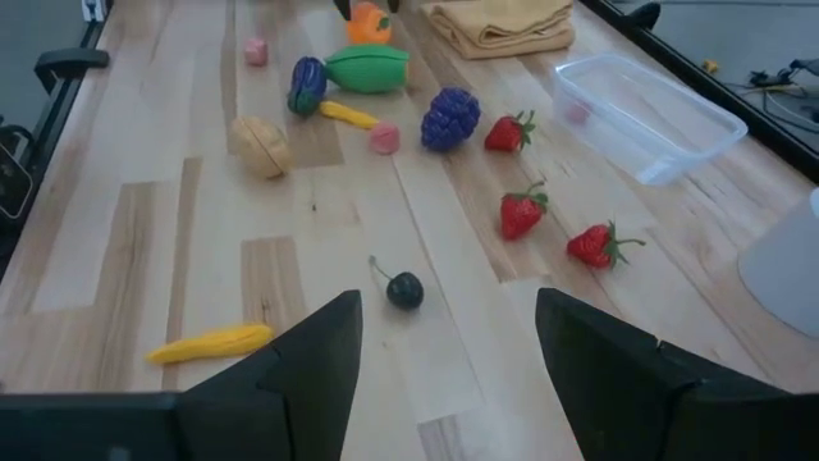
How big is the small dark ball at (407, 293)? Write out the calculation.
Actual size ≈ 2.4 cm
Edge pixels: (393, 278), (419, 305)
Size in pixels = √((419 - 393)² + (305 - 278)²) = 37 px
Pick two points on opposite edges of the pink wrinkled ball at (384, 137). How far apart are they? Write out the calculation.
Actual size ≈ 2.9 cm
Edge pixels: (384, 122), (384, 154)
Size in pixels = 154 - 122 = 32 px
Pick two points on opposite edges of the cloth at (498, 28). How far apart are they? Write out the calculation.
Actual size ≈ 18.8 cm
Edge pixels: (437, 31), (570, 26)
Size in pixels = √((570 - 437)² + (31 - 26)²) = 133 px
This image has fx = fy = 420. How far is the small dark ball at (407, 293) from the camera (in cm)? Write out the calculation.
Distance from the camera = focal length × actual size / size in pixels = 420 × 2.4 / 37 = 27.2 cm
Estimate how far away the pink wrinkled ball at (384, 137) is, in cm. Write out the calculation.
Distance from the camera = focal length × actual size / size in pixels = 420 × 2.9 / 32 = 38.1 cm
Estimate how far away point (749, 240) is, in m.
0.38
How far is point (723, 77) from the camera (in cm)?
261.3
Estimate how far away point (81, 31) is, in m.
0.47
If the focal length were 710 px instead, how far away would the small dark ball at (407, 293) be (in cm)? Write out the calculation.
Distance from the camera = focal length × actual size / size in pixels = 710 × 2.4 / 37 = 46.1 cm
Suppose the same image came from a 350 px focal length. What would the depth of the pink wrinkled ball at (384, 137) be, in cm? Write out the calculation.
Distance from the camera = focal length × actual size / size in pixels = 350 × 2.9 / 32 = 31.7 cm
